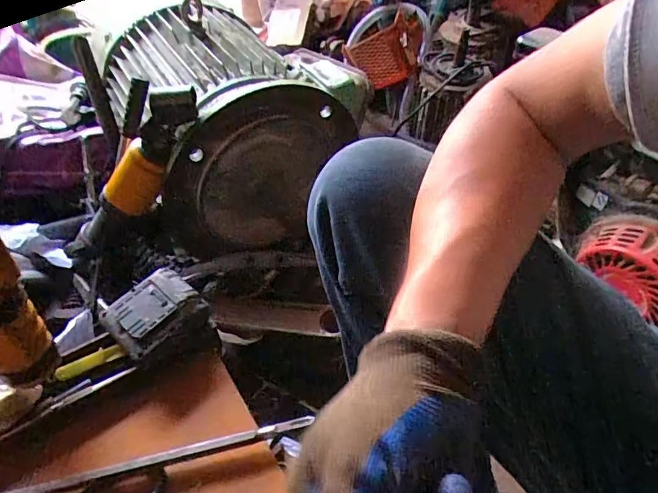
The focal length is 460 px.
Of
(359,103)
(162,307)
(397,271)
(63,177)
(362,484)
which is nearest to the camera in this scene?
(362,484)

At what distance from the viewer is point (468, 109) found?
32.5cm

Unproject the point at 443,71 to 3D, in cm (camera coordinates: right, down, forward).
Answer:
(25.6, -39.4, 103.8)

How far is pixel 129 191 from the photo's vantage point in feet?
2.240

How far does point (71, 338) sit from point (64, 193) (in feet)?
1.137

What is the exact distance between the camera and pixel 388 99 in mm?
1143

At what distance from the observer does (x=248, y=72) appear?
728 mm

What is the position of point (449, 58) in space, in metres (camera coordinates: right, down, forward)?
(0.274, -0.428, 1.056)

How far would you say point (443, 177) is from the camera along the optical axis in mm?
308

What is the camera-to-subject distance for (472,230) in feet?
0.903

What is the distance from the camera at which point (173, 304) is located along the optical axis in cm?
50.0

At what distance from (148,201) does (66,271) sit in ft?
0.682

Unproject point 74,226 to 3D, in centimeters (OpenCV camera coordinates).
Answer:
(-44.7, -3.5, 81.3)

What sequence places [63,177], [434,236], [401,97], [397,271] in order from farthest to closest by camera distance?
[401,97] → [63,177] → [397,271] → [434,236]

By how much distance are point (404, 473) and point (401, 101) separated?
3.606 feet

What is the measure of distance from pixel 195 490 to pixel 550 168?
41.4 cm

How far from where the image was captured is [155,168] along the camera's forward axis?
670mm

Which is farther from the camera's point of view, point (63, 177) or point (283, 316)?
point (63, 177)

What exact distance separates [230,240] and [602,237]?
1.901 feet

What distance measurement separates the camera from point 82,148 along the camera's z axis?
0.831m

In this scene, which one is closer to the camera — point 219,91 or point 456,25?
point 219,91

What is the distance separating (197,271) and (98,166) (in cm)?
28.3
